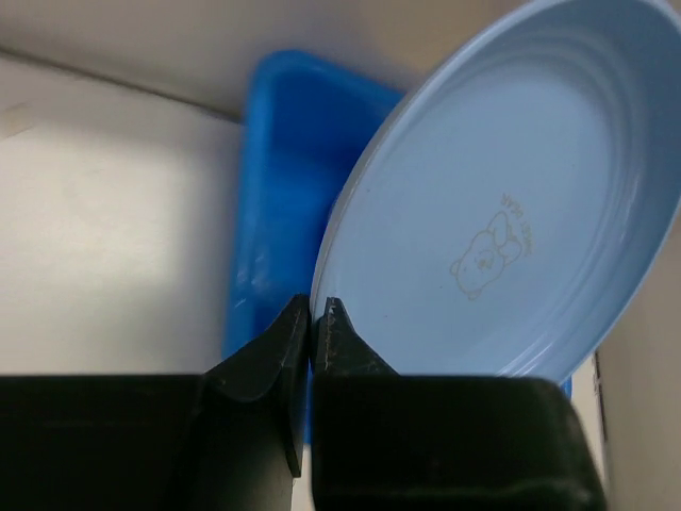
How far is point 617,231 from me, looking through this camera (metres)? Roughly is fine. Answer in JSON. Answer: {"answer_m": 0.21}
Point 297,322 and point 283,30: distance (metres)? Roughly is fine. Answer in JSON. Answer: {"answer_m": 0.28}
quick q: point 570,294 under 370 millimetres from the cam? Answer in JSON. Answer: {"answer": true}
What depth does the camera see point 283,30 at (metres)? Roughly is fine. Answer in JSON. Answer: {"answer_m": 0.32}
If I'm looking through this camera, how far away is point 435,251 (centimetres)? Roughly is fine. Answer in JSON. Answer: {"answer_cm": 17}
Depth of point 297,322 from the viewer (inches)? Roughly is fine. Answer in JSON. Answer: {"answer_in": 5}
